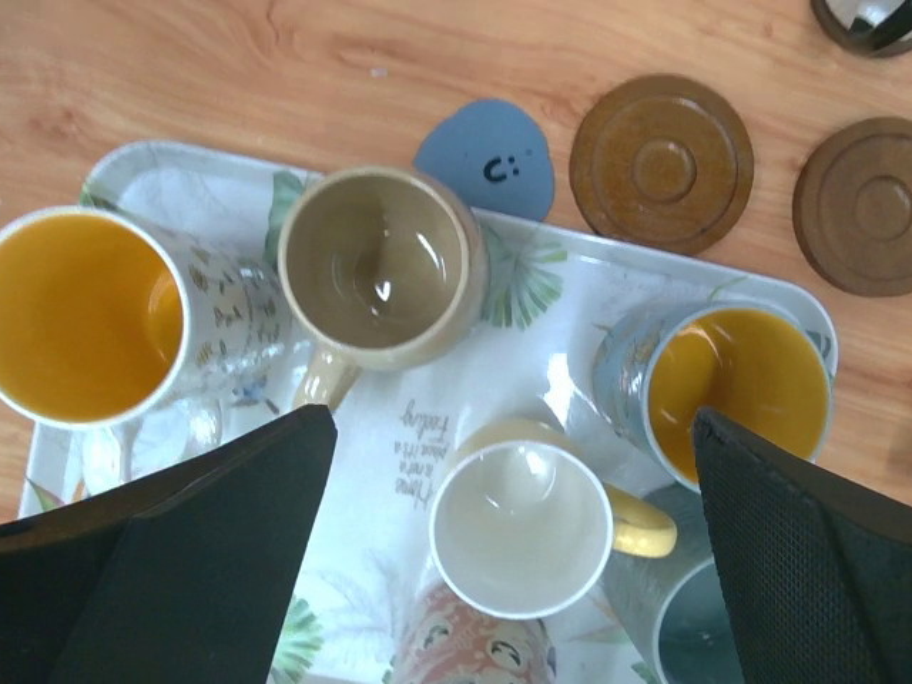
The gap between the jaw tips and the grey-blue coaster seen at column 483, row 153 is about 251 mm.
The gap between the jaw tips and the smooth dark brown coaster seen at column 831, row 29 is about 356 mm.
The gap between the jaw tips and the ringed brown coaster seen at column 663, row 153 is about 267 mm.
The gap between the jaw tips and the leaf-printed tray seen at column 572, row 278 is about 228 mm.
